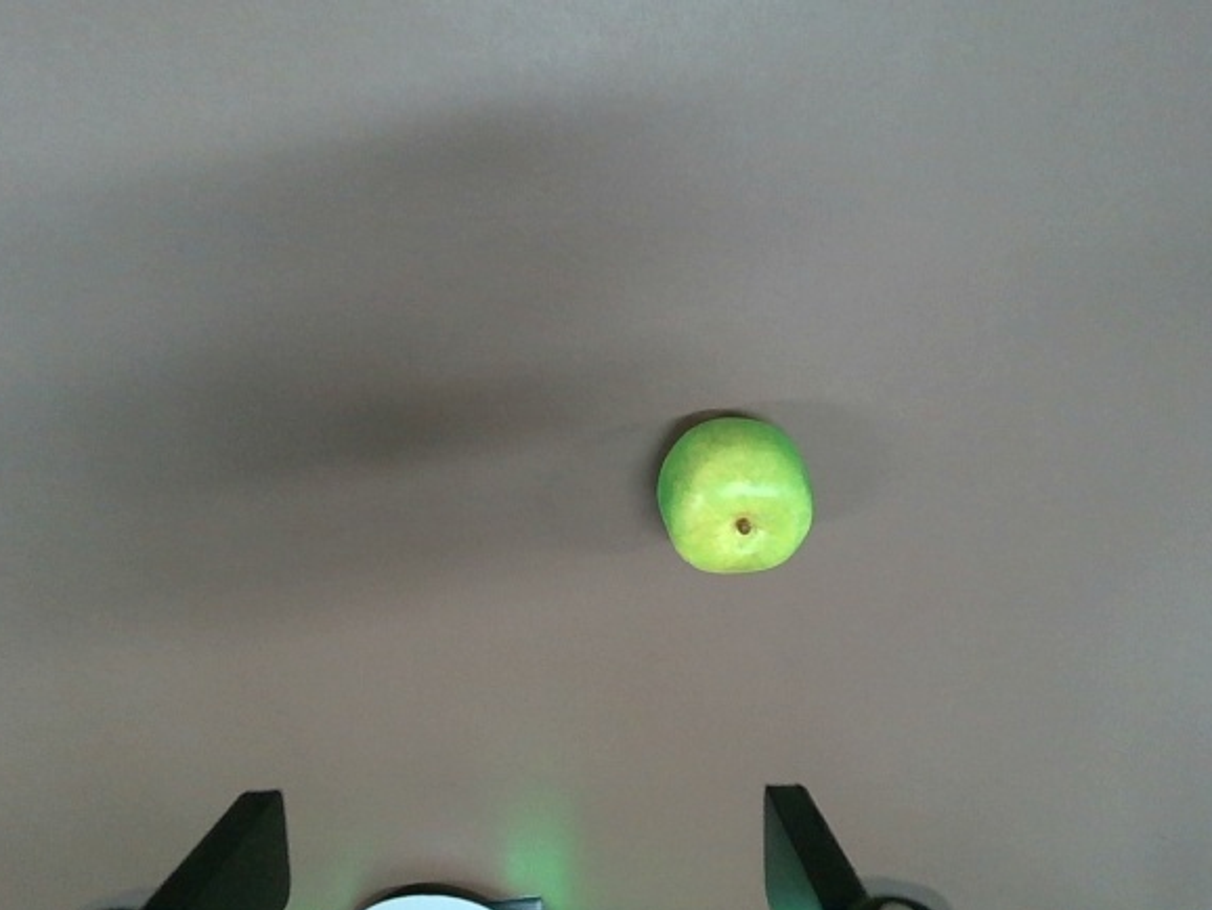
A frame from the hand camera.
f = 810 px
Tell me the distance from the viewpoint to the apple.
40.6 centimetres
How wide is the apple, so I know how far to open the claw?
8.0 centimetres
